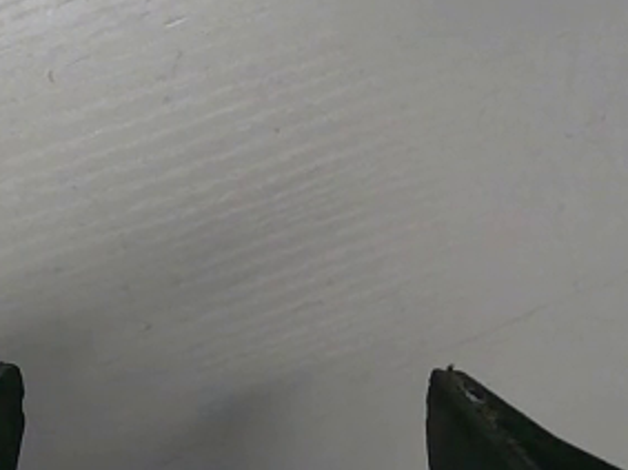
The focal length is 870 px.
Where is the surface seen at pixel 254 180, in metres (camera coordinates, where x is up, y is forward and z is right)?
(0.014, 0.227, -0.016)

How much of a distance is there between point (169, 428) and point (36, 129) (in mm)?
86

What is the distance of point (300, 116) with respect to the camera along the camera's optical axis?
22.7 cm

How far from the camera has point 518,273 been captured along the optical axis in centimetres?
25.2

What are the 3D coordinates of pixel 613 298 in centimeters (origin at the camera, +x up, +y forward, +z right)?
(-1.9, 26.2, 8.8)

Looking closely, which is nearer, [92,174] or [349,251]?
[92,174]

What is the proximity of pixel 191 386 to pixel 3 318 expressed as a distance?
53 millimetres

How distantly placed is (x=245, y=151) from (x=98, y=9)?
5.0 centimetres

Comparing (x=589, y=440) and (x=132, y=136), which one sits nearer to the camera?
(x=132, y=136)

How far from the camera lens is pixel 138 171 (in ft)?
0.716

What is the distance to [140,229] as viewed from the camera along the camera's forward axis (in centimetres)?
22.1

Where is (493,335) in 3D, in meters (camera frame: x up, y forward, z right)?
(-0.029, 0.254, 0.051)

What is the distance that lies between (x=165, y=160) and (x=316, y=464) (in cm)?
9.6

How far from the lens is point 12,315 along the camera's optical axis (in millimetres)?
215

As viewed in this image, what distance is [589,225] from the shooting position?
0.256 metres

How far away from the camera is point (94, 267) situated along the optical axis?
219 millimetres

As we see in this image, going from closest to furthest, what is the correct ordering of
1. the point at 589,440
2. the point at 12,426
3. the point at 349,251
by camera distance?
the point at 12,426, the point at 349,251, the point at 589,440

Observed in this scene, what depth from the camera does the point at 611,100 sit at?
251 millimetres

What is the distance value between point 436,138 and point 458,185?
0.57 inches

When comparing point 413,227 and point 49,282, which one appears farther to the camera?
point 413,227

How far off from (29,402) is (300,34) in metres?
0.117

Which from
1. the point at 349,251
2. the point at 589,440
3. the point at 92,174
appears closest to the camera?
the point at 92,174

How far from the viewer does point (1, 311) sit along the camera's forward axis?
21.4 centimetres
